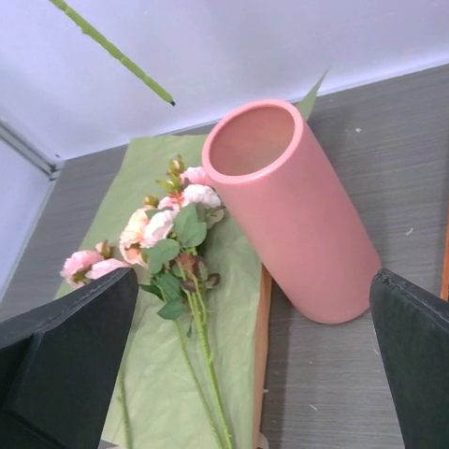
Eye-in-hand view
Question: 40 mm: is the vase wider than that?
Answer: Yes.

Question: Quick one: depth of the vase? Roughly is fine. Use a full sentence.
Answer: Seen from the camera, the vase lies at a depth of 306 mm.

